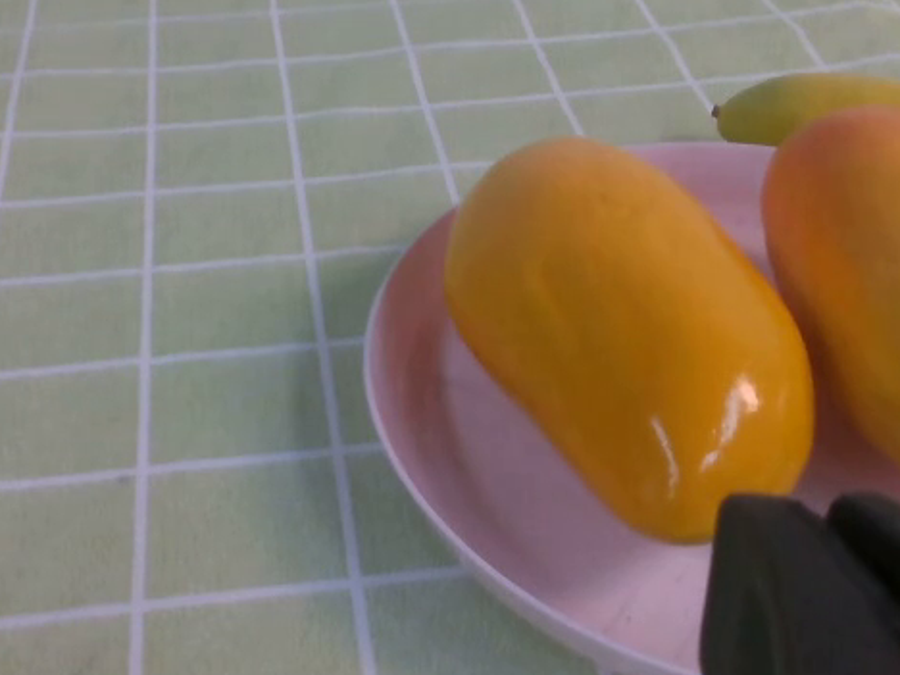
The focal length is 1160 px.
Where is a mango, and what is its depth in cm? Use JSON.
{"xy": [600, 295], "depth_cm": 24.5}
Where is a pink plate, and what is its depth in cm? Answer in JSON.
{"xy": [618, 593], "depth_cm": 25.1}
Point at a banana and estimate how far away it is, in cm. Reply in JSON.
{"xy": [766, 112], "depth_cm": 35.2}
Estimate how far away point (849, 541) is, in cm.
9.9
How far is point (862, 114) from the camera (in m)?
0.29
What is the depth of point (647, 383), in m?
0.23
